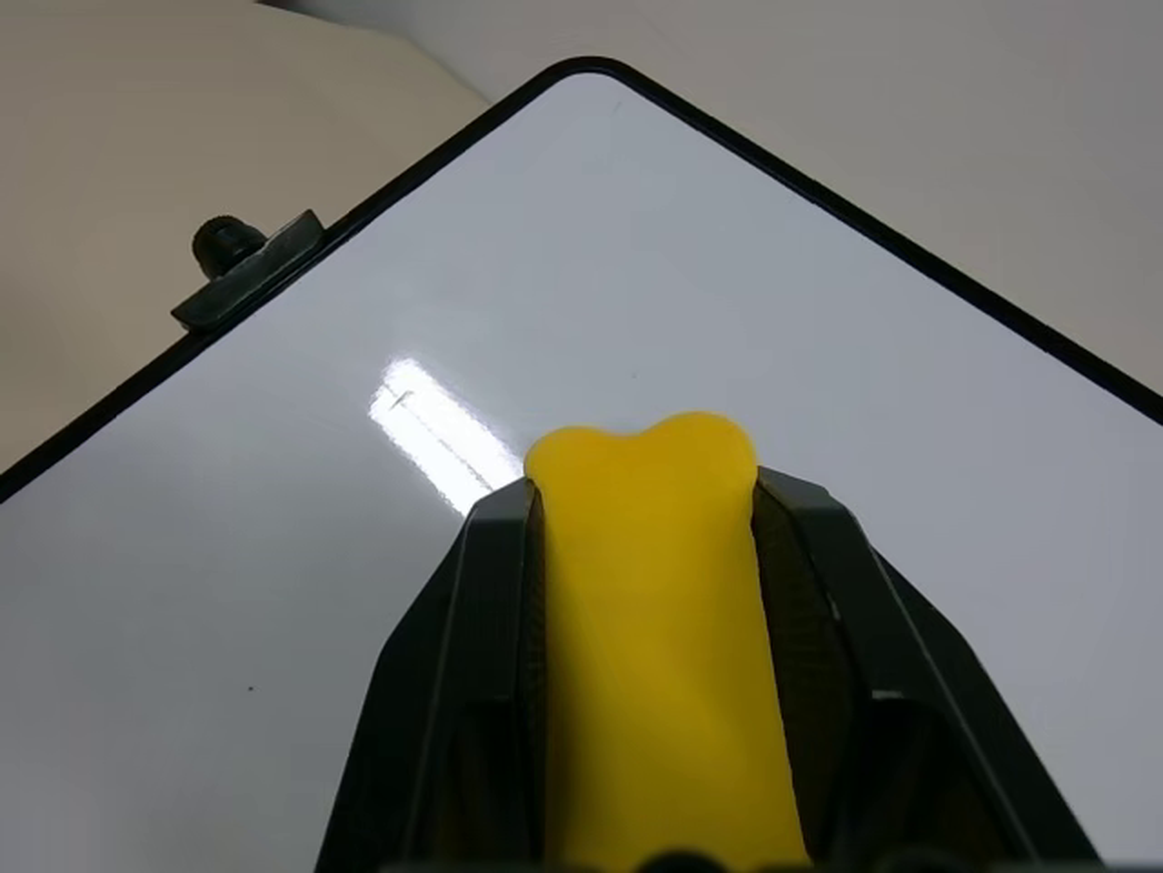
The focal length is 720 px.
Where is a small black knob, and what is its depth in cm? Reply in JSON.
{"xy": [224, 240], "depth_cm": 13.6}
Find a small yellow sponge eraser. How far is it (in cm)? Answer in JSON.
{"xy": [667, 750], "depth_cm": 8.3}
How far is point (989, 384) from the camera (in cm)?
12.4
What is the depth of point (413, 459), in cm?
12.3
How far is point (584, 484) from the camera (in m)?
0.098
